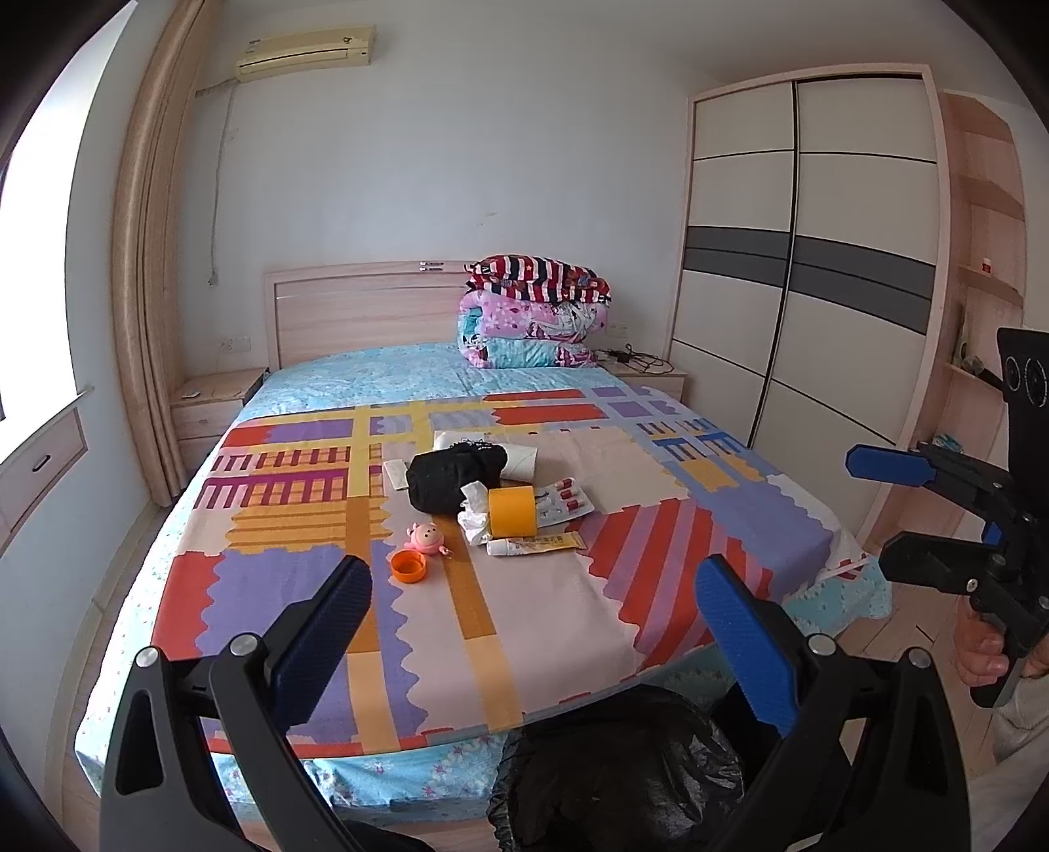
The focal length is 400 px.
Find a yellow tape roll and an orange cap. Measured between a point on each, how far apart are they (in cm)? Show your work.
Yellow tape roll: pixel (513, 513), depth ≈ 34.7 cm
Orange cap: pixel (408, 565), depth ≈ 32.4 cm
Gap in the image plane ≈ 10.0 cm
Depth gap = 34.7 - 32.4 = 2.3 cm
Straight-line distance = √(gap in the image plane² + depth gap²) = √(10.0² + 2.3²) = 10.3 cm
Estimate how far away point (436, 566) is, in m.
0.33
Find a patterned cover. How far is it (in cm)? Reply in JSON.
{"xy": [538, 610], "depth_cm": 30.2}
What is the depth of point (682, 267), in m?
2.30
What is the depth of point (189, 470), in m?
1.42
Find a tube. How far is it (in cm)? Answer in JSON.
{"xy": [535, 544], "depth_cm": 36.2}
